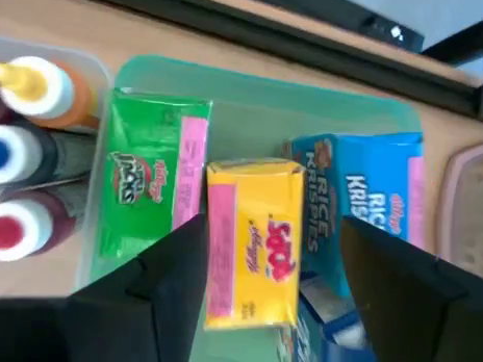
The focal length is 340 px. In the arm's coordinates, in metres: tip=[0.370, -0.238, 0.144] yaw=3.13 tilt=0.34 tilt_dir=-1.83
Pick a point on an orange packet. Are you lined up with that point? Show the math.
Orange packet: at (255, 186)
Where the gripper would land: (266, 216)
Gap right in the image ~ -0.005 m
Gap up in the image ~ 0.012 m
Image right, in the arm's axes = (cos(yaw), sin(yaw)) = (cos(3.13), sin(3.13)) = (-1.000, 0.012)
Image up, in the arm's axes = (-sin(yaw), cos(yaw)) = (-0.012, -1.000)
Move = gap right * image right + gap up * image up = -0.005 * (-1.000, 0.012) + 0.012 * (-0.012, -1.000) = (0.005, -0.012) m
Target = tip + move = (0.370, -0.238) + (0.005, -0.012) = (0.375, -0.250) m
Length of the move = sqrt(0.005**2 + (-0.012)**2) = 0.013 m
Lined up (within 0.02 m)? 0.013 < 0.02, so yes
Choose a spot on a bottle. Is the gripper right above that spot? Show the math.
Bottle: at (31, 222)
Where the gripper would land: (266, 216)
Gap right in the image ~ -0.107 m
Gap up in the image ~ -0.006 m
Image right, in the arm's axes = (cos(yaw), sin(yaw)) = (cos(3.13), sin(3.13)) = (-1.000, 0.012)
Image up, in the arm's axes = (-sin(yaw), cos(yaw)) = (-0.012, -1.000)
Move = gap right * image right + gap up * image up = -0.107 * (-1.000, 0.012) + (-0.006) * (-0.012, -1.000) = (0.107, 0.005) m
Target = tip + move = (0.370, -0.238) + (0.107, 0.005) = (0.477, -0.233) m
Length of the move = sqrt(0.107**2 + 0.005**2) = 0.107 m
Lined up (within 0.02 m)? 0.107 >= 0.02, so no
